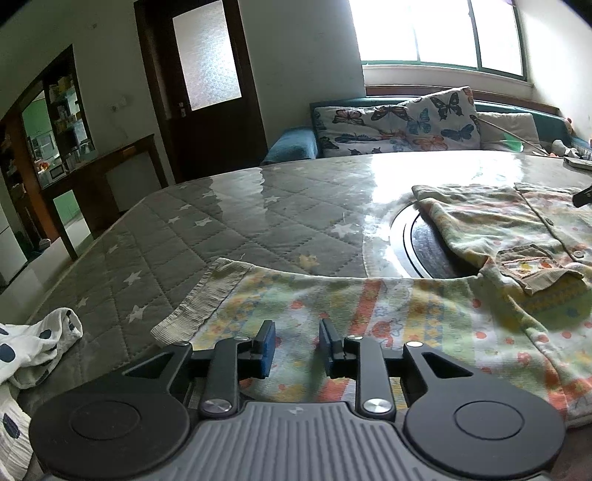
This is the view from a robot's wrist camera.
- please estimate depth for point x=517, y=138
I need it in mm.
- About 1249 millimeters.
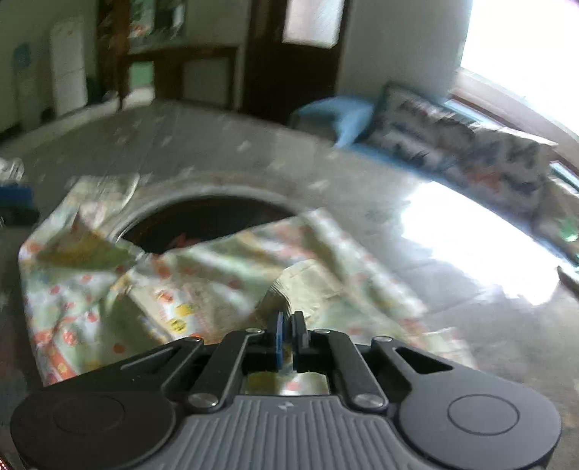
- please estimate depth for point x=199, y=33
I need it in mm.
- About 2007 millimeters.
